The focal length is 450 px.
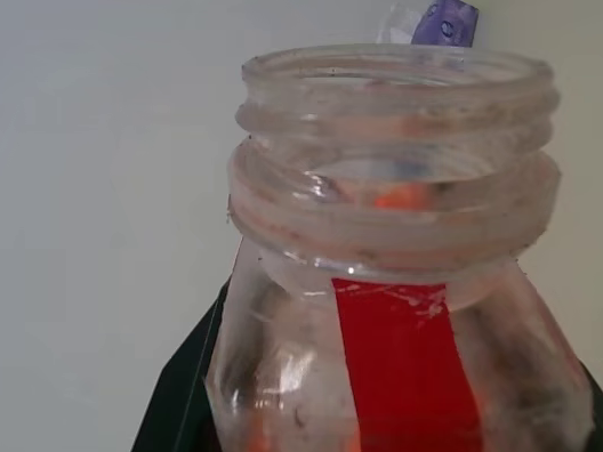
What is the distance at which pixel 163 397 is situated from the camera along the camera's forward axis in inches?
2.67

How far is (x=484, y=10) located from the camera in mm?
605

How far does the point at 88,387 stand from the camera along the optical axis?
0.52m

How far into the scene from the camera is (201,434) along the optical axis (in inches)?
2.44

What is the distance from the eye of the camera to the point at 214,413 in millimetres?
65

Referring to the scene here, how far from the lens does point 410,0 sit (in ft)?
2.37

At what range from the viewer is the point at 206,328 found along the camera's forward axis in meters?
0.08
